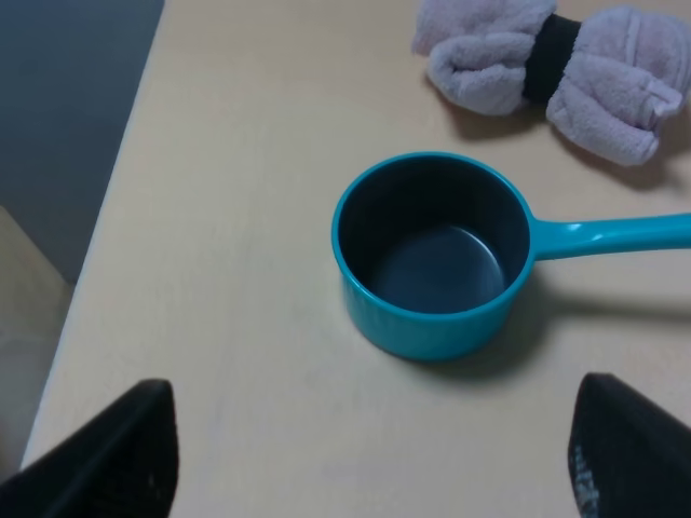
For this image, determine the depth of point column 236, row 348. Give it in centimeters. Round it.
38 centimeters

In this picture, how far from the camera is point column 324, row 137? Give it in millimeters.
474 millimeters

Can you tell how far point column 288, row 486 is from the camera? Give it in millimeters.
329 millimeters

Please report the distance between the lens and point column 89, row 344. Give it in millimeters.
381 millimeters

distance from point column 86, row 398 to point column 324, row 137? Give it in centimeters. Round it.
23 centimeters

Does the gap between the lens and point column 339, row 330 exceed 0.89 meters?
No

